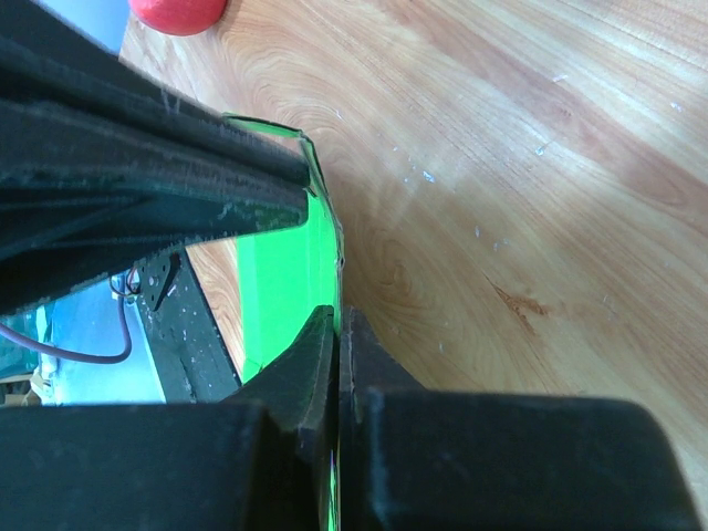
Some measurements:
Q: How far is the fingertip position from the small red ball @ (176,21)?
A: 0.316 metres
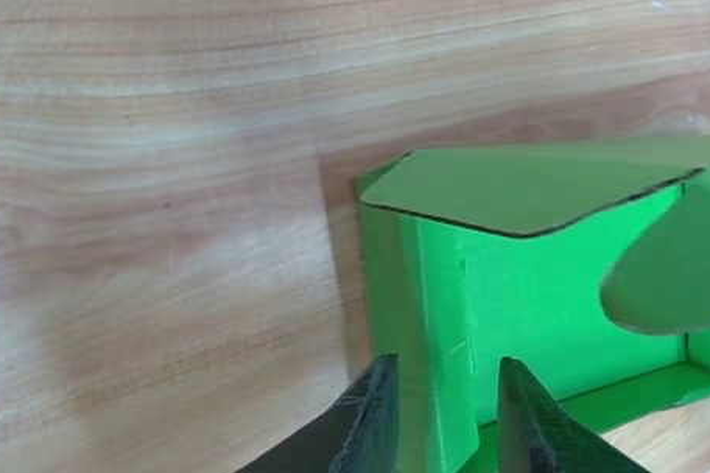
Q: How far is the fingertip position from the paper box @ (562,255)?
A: 0.077 metres
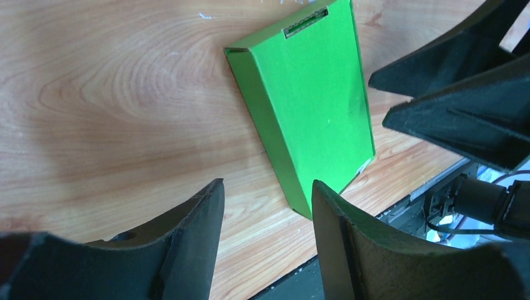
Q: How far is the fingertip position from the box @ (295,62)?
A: 0.068 metres
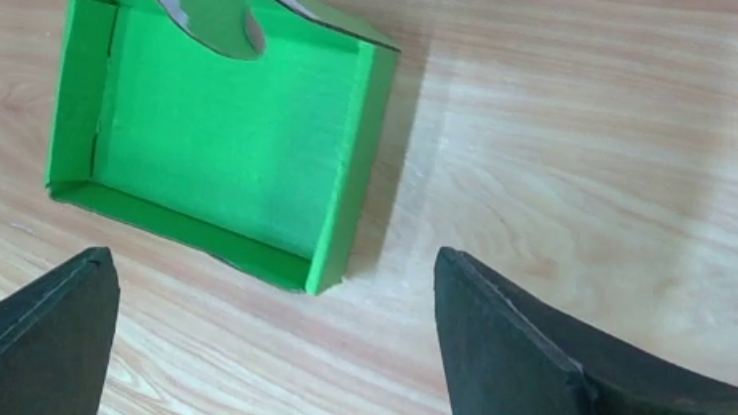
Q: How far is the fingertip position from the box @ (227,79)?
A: 0.122 metres
